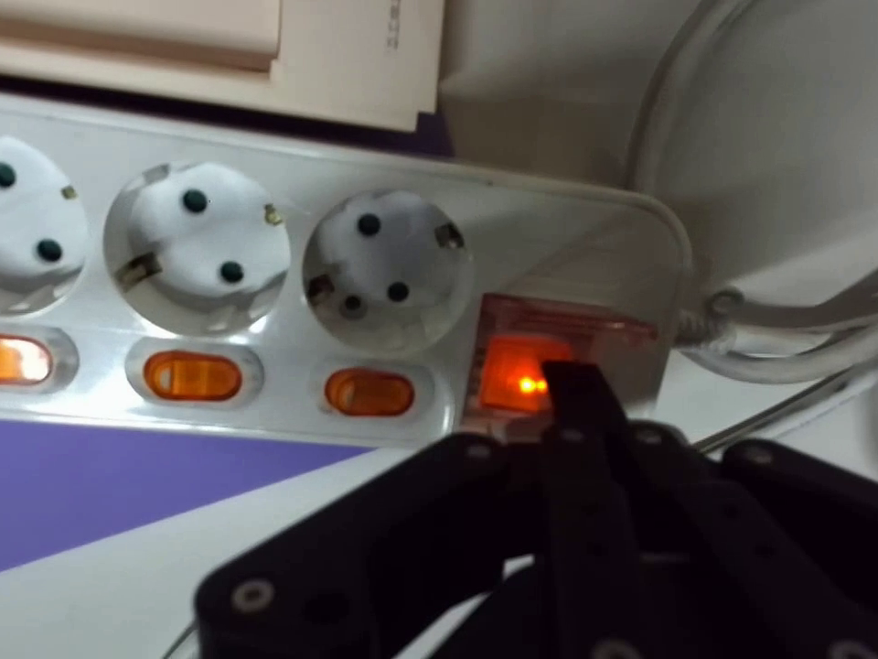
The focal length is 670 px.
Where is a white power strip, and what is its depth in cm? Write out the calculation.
Location: (569, 243)
Opposite edges: (235, 434), (281, 139)
Size in pixels = √((281 - 235)² + (434 - 139)²) = 299 px
Physical size ≈ 7.3 cm
Distance = focal length · physical size / size in pixels = 670 · 7.3 / 299 = 16.4 cm
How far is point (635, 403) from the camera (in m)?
0.175
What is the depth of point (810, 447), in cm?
23.9
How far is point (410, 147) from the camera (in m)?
0.179
